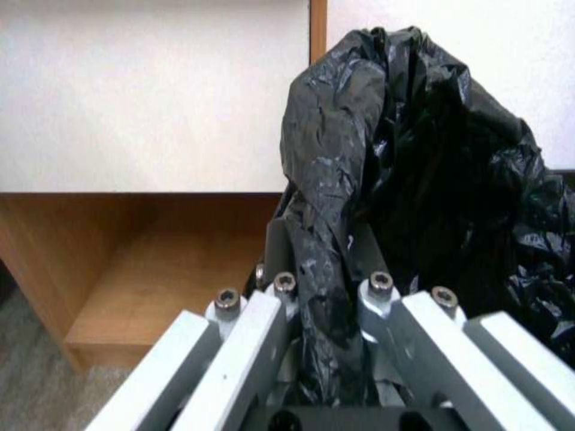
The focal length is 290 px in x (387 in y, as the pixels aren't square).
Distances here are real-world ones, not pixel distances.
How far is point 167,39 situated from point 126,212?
17.36 inches

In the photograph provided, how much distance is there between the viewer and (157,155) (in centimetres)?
27.9

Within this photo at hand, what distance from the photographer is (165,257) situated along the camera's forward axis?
54.5 centimetres

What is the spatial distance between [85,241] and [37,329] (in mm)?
184

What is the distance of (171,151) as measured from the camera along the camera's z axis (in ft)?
0.905

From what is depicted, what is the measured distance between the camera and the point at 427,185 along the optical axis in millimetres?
177

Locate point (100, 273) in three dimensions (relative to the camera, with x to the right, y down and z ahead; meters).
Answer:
(-0.330, 0.080, 0.518)

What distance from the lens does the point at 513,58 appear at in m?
0.594

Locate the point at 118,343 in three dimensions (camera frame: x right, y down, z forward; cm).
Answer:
(-25.5, 14.7, 44.1)

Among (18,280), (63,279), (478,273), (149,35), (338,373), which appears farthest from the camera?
(63,279)

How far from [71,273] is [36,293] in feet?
0.189

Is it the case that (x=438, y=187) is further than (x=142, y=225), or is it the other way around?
(x=142, y=225)

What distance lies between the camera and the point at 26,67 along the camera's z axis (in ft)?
0.784

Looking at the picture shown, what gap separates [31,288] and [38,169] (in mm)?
173

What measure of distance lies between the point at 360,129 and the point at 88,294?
20.92 inches

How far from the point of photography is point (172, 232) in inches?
22.96

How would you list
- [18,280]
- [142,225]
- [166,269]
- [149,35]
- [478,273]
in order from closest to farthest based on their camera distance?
[478,273] → [149,35] → [18,280] → [166,269] → [142,225]

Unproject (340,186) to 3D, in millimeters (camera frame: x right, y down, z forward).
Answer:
(21, -8, 114)

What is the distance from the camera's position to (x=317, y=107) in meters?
0.131

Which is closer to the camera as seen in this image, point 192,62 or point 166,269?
point 192,62

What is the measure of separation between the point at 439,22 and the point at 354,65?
558 mm

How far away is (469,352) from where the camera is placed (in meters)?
0.069

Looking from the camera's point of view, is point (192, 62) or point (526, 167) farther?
point (192, 62)
